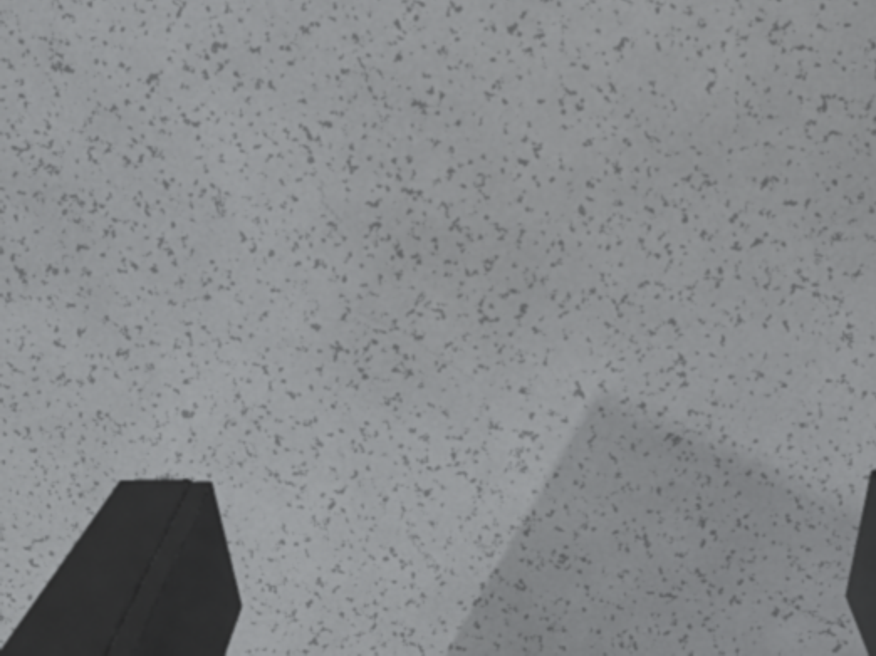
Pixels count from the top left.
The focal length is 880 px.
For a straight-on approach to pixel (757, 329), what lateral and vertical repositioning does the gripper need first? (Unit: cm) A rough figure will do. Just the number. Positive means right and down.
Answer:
[3, -1]
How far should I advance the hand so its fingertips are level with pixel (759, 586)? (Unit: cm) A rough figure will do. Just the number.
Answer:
2
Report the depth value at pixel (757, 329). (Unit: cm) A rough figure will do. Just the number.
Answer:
13
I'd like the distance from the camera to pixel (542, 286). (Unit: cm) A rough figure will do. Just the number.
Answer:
13
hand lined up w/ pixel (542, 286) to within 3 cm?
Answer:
Yep.
